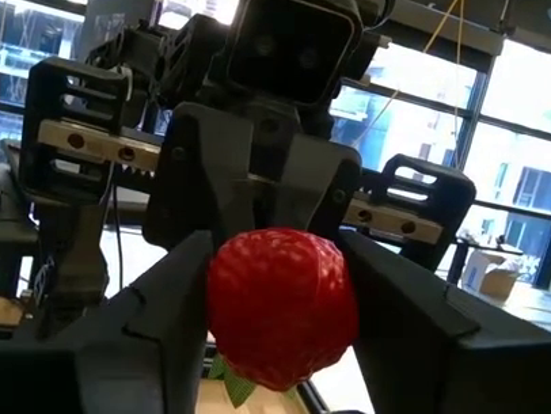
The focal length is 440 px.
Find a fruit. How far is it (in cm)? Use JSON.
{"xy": [281, 300], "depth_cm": 8.1}
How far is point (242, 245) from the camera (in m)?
0.09
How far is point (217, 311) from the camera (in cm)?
8.5
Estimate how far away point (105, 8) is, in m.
1.19
